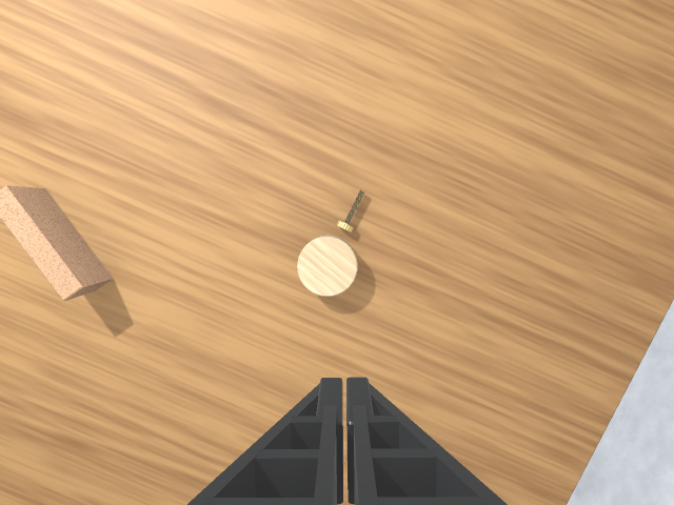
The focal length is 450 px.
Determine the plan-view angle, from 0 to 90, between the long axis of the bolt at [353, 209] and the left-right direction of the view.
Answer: 63°.
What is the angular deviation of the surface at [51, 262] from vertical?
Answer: 90°.
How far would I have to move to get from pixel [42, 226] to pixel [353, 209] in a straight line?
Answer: 209 millimetres.
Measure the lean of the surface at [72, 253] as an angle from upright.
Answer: 0°.
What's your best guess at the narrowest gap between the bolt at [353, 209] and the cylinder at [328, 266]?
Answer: 7 millimetres.
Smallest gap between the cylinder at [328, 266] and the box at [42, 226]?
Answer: 140 millimetres.
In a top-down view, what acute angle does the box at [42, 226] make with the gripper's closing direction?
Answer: 56°.
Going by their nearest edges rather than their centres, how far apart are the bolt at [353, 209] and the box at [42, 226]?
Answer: 172 millimetres.
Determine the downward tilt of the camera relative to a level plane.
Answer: 85°.
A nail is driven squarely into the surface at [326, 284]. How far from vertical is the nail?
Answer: 0°.
